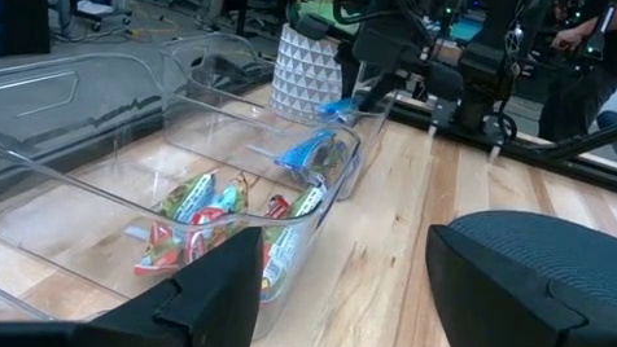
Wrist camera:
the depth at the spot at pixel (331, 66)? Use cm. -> 60.4
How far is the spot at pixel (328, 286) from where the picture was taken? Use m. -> 0.334
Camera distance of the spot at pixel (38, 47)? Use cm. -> 308.4
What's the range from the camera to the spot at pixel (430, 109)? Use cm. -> 78.2
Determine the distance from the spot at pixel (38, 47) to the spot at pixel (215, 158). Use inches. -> 131.7
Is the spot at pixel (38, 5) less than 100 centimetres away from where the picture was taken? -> No
